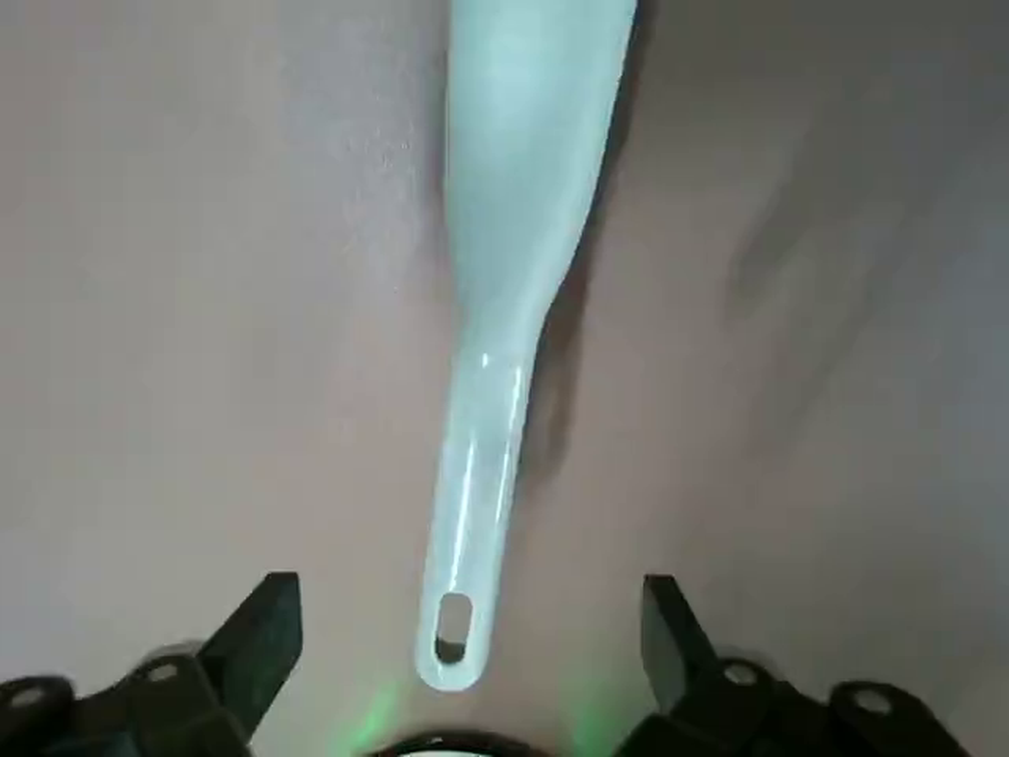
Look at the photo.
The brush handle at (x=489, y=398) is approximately 23 millimeters in width.
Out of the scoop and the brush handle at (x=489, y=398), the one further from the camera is the brush handle.
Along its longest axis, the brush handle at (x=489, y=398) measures 112 millimeters.
